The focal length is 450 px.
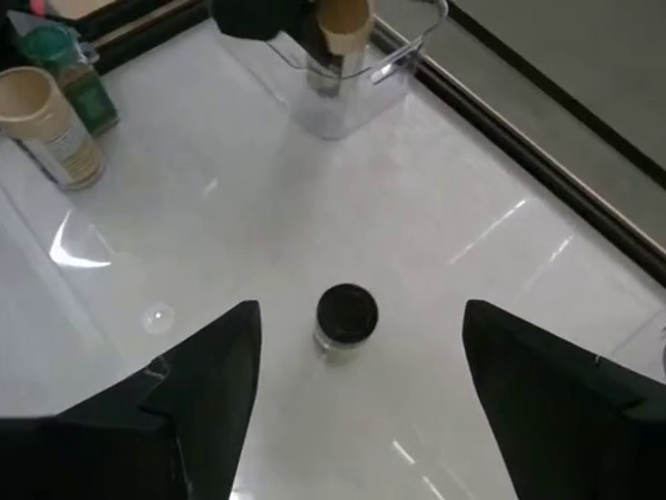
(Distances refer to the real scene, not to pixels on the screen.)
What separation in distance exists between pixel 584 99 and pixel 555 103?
0.133 m

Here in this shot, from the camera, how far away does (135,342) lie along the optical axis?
1.328ft

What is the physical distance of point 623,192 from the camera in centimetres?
162.6

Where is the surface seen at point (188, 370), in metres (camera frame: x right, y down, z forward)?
(-0.023, 0.019, 0.071)

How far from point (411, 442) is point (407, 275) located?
15.4 centimetres

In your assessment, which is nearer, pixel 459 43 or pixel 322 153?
pixel 322 153

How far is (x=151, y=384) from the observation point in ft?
0.217

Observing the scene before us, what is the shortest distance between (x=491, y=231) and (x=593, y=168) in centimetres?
144.6

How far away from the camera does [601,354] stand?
0.434m

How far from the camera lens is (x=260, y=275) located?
439 mm

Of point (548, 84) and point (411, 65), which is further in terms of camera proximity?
point (548, 84)

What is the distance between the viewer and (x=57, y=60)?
1.295 ft

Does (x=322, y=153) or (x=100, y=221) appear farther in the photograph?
(x=322, y=153)

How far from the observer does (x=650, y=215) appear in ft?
5.232

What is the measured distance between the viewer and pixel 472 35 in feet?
6.152

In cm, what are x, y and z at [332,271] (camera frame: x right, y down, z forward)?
(-0.1, 2.1, 44.6)

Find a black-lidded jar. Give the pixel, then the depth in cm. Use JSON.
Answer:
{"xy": [344, 318], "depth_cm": 32.0}

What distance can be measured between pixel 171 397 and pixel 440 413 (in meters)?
0.381
